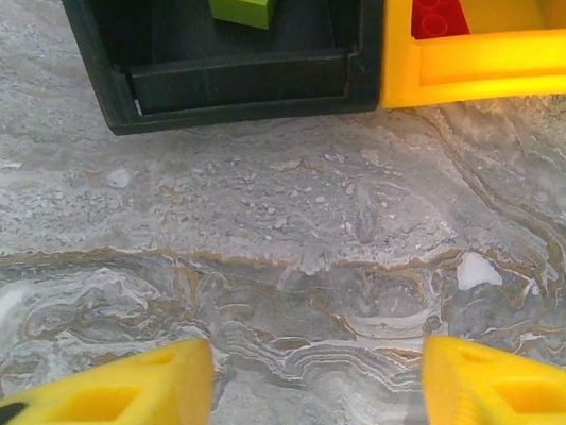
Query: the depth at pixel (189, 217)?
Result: Roughly 205 mm.
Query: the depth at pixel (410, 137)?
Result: Roughly 212 mm.
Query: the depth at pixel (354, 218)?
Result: Roughly 202 mm.
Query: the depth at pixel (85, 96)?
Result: Roughly 222 mm.
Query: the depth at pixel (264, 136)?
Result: Roughly 214 mm.
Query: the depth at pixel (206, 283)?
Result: Roughly 196 mm.
